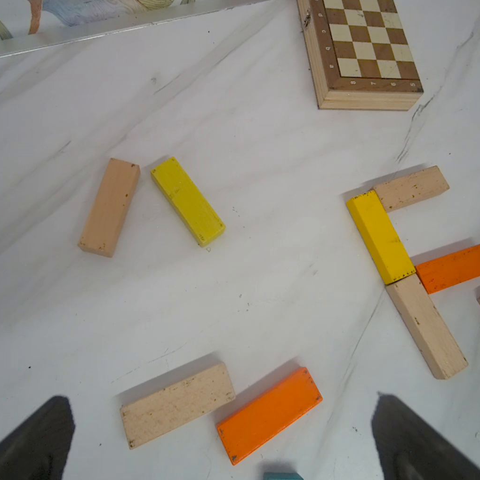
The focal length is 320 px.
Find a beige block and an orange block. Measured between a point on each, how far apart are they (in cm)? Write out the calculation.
Beige block: pixel (189, 399), depth: about 25.5 cm
Orange block: pixel (255, 424), depth: about 25.5 cm
Offset in the image plane: about 5.6 cm
Depth offset = 25.5 - 25.5 = 0.0 cm
Straight-line distance = sqrt(offset in the image plane^2 + depth offset^2) = sqrt(5.6^2 + 0.0^2) = 5.6 cm
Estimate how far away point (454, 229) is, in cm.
35.3
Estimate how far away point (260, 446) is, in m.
0.252
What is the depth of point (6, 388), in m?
0.254
